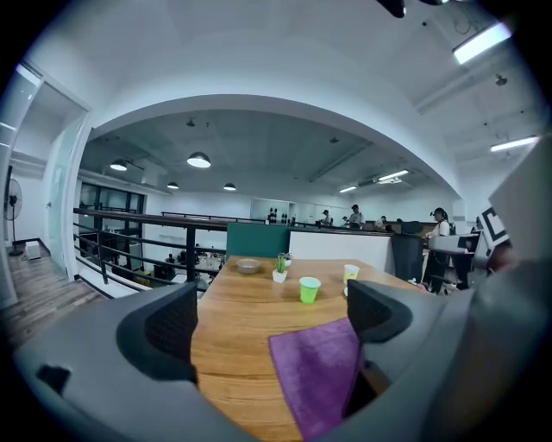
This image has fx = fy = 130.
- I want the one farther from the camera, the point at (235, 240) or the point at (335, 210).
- The point at (335, 210) is deeper.
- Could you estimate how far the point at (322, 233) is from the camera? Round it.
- The depth is 0.9 m.
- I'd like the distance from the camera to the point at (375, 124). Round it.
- 1.1 m or so.
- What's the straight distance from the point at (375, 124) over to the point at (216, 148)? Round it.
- The distance is about 4.0 m.
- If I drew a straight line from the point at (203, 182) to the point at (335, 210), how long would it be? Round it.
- roughly 5.9 m
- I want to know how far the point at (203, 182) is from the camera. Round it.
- Its depth is about 5.1 m.
